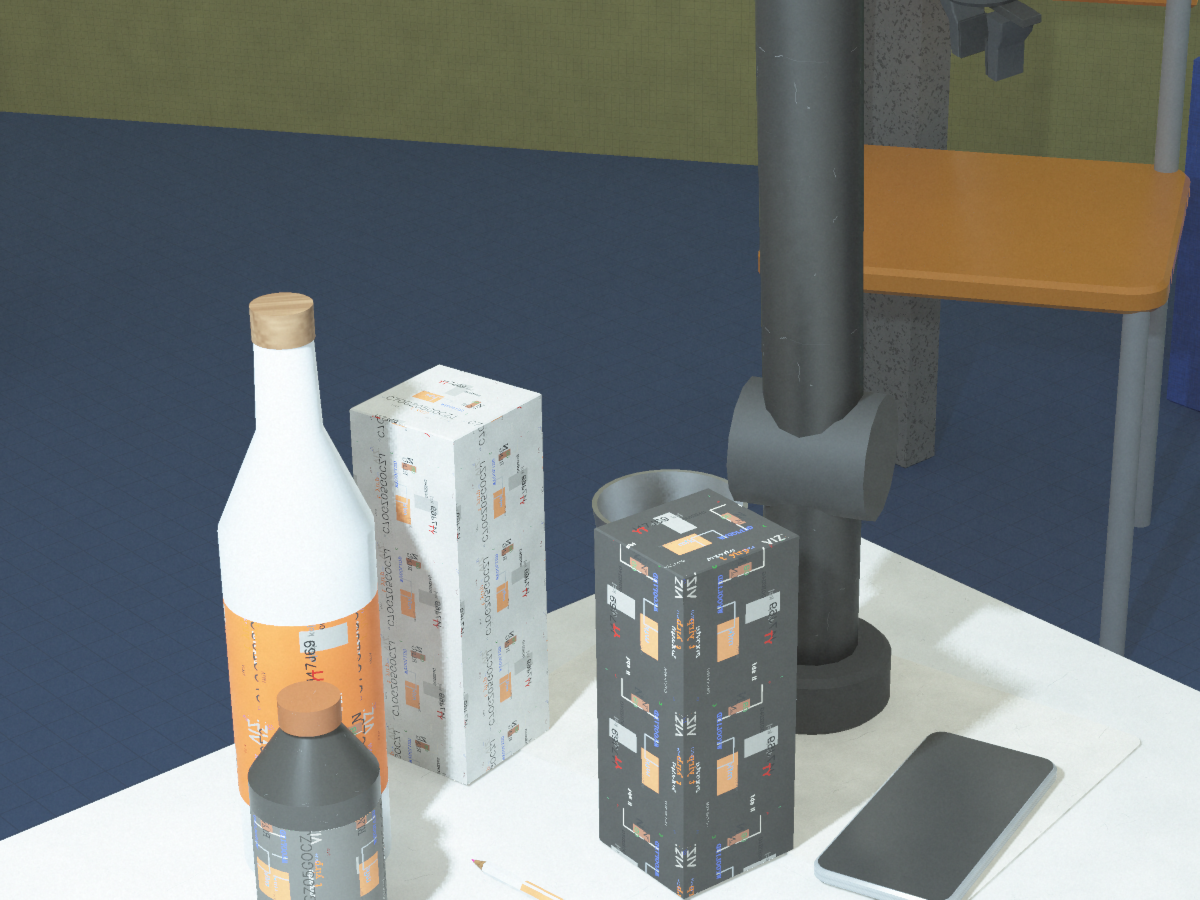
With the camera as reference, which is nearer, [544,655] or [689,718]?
[689,718]

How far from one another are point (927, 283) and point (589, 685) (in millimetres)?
1404

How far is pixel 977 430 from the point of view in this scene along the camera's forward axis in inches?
141.94

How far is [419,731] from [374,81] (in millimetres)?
3398

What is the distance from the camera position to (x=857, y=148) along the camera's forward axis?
1357mm

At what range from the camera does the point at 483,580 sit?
140.8 centimetres

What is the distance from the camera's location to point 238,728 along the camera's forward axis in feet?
4.402

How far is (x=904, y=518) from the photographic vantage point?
3.366 metres

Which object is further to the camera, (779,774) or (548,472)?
(548,472)

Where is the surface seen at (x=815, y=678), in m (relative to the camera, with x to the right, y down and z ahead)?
(0.117, 0.125, 1.472)

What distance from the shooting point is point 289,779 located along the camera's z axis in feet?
4.125

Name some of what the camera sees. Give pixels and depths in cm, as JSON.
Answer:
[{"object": "bottle", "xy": [316, 804], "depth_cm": 125.4}]

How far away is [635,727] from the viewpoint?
133.5 cm

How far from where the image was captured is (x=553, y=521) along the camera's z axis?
11.065ft

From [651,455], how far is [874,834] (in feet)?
7.146

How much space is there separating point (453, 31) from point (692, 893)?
11.361ft

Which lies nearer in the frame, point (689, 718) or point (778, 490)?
point (689, 718)

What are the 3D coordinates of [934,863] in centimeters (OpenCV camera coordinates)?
(16.8, 20.7, 135.4)
